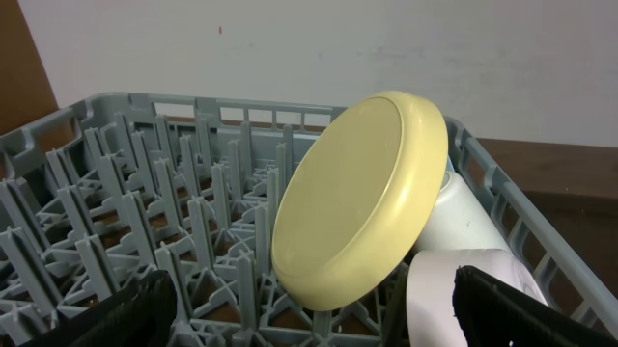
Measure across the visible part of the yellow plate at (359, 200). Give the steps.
Physical size ≈ 15.9 cm
Opposite edges: (305, 306), (411, 95)
Apparent size = sqrt((411 - 305)^2 + (306 - 95)^2) = 236 px
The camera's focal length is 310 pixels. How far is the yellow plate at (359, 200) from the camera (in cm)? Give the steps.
Depth = focal length * physical size / apparent size = 310 * 15.9 / 236 = 20.9 cm
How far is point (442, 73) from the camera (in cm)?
55.3
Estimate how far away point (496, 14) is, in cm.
50.4
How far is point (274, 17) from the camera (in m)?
0.526
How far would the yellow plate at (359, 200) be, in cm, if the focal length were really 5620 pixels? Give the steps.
Depth = focal length * physical size / apparent size = 5620 * 15.9 / 236 = 378.6 cm
